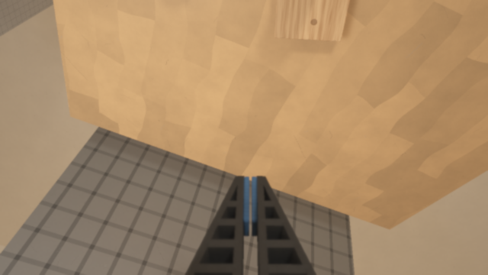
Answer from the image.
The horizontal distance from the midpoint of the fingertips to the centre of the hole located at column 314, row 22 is 5 cm.
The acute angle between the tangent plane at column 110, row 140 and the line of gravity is 0 deg.
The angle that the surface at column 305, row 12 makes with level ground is 0 deg.
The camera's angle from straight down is 46 deg.
